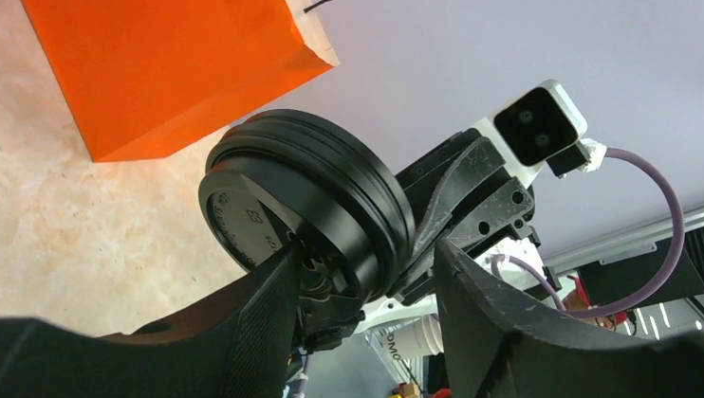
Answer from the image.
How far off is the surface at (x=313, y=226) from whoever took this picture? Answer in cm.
around 12.9cm

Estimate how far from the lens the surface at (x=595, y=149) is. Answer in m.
around 0.250m

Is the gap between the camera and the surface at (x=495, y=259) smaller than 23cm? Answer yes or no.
no

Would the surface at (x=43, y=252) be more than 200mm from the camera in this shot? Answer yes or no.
yes

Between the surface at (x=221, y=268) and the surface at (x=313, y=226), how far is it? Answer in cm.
around 48.1cm

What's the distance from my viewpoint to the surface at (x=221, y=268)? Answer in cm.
around 57.2cm

